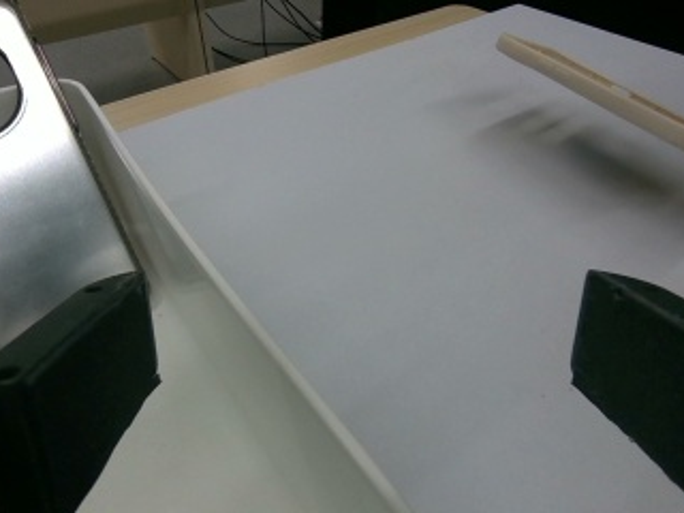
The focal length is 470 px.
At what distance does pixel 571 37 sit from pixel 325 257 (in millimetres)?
451

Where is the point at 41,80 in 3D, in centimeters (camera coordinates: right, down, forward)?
(-14.6, -8.6, 21.9)

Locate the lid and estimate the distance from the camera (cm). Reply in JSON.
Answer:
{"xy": [612, 97], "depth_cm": 28.3}

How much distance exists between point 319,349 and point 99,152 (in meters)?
0.15

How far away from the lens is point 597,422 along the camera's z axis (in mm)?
210

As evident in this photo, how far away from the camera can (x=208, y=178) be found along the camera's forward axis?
32.7 centimetres

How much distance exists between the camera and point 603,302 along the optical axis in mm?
88

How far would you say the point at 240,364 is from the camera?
163 millimetres

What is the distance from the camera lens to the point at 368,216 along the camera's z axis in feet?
0.99

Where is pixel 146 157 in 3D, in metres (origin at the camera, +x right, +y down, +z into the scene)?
(-0.147, -0.075, 0.344)

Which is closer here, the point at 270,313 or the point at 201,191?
the point at 270,313

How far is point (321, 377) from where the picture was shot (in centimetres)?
21.9

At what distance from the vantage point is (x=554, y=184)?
33.5cm

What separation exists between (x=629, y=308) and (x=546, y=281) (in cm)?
19.9

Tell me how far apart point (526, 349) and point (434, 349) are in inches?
1.84

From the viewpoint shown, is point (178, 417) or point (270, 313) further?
point (270, 313)

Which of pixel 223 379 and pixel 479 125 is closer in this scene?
pixel 223 379

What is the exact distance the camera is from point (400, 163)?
0.35 meters
